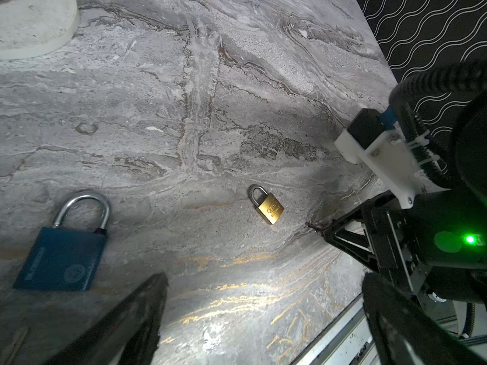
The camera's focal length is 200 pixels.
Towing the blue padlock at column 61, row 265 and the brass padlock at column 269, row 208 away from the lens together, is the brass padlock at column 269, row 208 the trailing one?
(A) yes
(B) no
(B)
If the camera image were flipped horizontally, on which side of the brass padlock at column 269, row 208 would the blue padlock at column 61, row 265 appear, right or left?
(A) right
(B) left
(A)
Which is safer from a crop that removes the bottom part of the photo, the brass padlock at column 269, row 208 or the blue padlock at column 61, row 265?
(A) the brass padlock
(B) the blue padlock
(A)
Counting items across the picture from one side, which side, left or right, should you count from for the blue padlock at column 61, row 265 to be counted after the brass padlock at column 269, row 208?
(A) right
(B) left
(A)
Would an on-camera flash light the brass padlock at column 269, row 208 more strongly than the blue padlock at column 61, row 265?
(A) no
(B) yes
(A)
